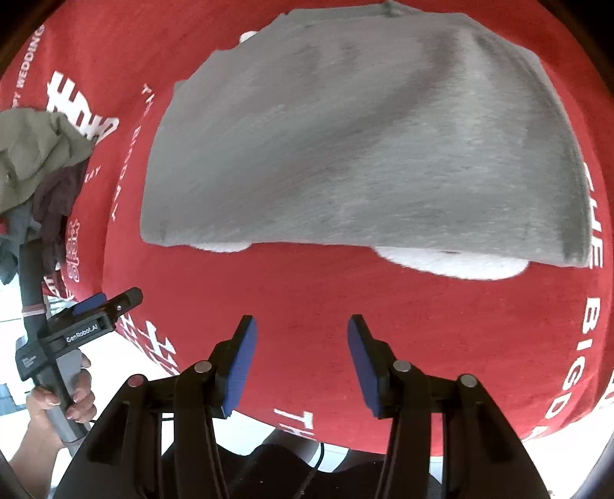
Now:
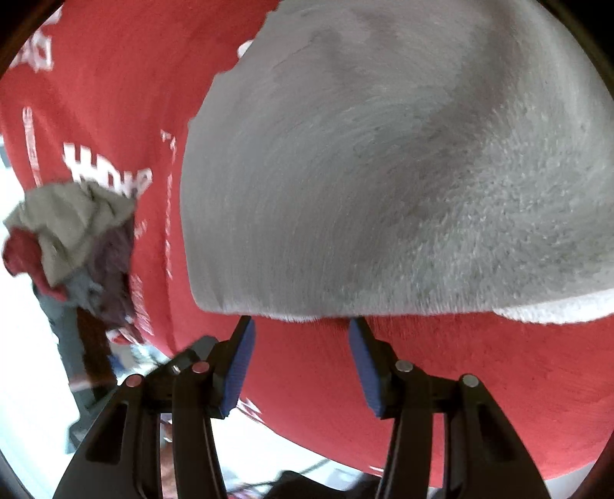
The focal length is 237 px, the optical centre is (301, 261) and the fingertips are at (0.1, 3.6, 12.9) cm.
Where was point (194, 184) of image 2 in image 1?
[167, 137]
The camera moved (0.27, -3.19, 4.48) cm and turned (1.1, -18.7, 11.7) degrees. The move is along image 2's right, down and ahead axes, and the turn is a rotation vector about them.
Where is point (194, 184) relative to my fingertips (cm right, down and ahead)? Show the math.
Same point in image 1: (167, 137)
Lens distortion: too large to triangulate
Estimated depth ≈ 18.4 cm
Right of the camera ≈ -9.3 cm
Down from the camera ≈ -6.7 cm
From the fingertips = (right, down, depth) − fingertips = (-9.3, -6.7, 18.4) − (0.1, 3.6, 12.9) = (-9.4, -10.3, 5.5) cm
If I closed now, would that point be between the fingertips? no
